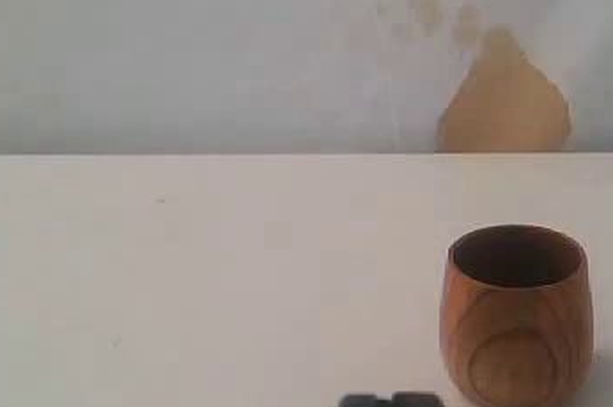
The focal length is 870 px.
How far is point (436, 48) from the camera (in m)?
0.75
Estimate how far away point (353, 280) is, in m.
0.56
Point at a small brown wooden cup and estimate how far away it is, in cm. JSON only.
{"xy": [516, 310], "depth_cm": 39.6}
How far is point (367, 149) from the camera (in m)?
0.80
